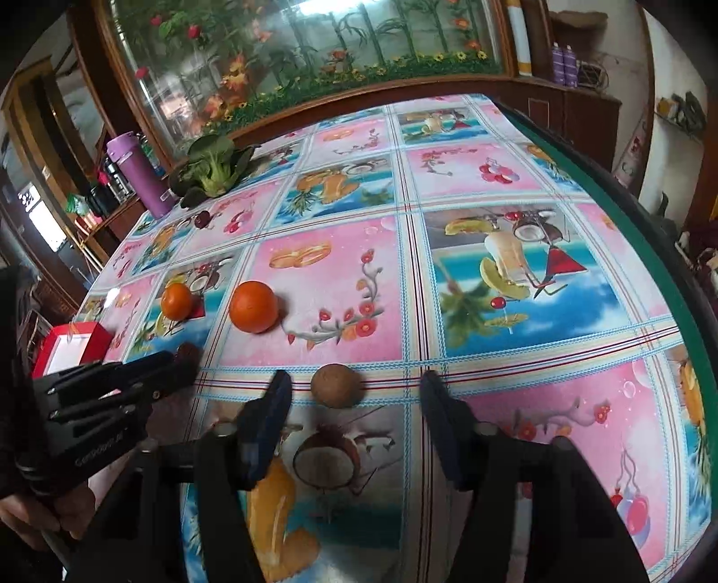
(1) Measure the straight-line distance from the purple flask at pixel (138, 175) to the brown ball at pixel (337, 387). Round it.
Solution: About 59 centimetres.
